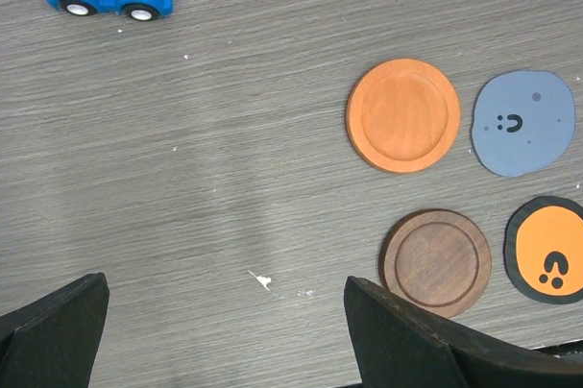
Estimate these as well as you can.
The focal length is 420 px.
What's the camera depth reading for the blue coaster seen at (522,132)? 33.1 centimeters
Compute the depth of the dark round wood coaster seen at (434,259) in camera coordinates. 33.2 centimeters
Tell me the width of the blue coaster seen at (522,132) in the real world. 8.3 centimeters
I'd like the distance from the camera to the plain round orange wooden coaster seen at (403,110). 32.6 centimeters
Width of the plain round orange wooden coaster seen at (403,110) greater than 20 centimeters? Write 1 for yes and 0 for no. 0
